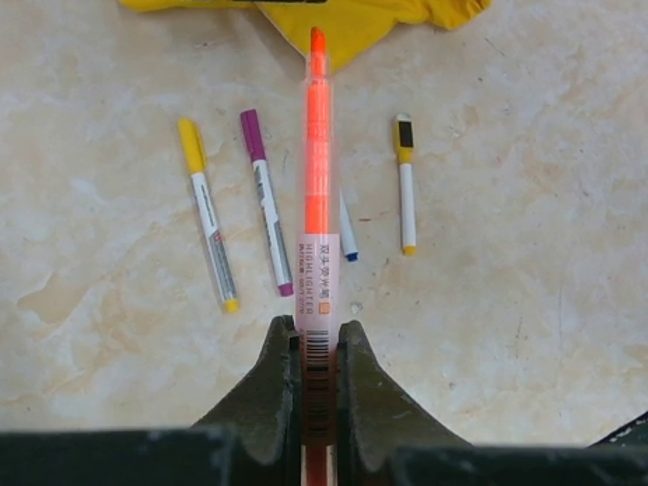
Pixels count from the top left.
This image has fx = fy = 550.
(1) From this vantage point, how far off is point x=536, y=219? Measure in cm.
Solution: 45.0 cm
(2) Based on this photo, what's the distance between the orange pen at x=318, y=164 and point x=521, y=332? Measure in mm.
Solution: 346 mm
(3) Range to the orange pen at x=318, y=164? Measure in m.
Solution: 0.120 m
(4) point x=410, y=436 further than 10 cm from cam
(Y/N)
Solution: N
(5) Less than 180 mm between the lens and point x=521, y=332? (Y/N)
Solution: N
